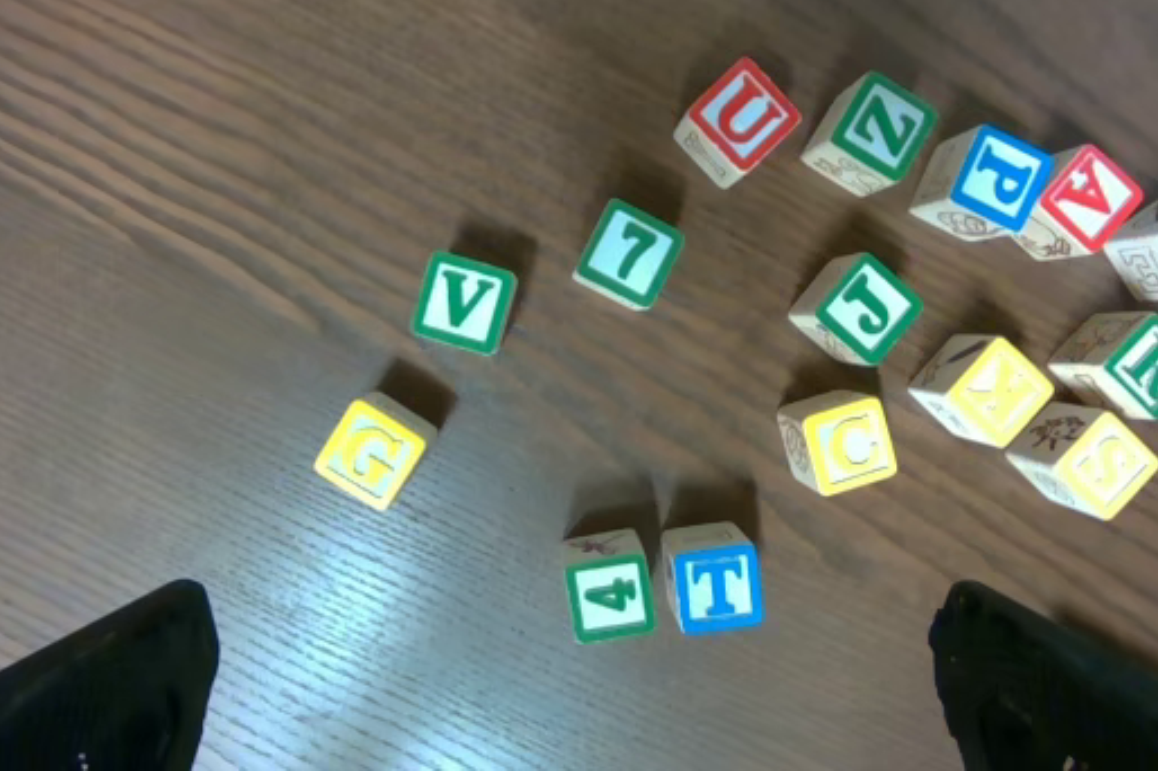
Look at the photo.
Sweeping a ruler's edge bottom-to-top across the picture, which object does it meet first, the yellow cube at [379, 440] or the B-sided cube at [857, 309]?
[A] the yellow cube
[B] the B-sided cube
[A] the yellow cube
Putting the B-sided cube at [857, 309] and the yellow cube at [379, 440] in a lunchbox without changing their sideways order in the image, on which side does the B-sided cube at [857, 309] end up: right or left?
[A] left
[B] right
[B] right
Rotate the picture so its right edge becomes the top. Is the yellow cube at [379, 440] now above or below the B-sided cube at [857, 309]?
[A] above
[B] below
[B] below
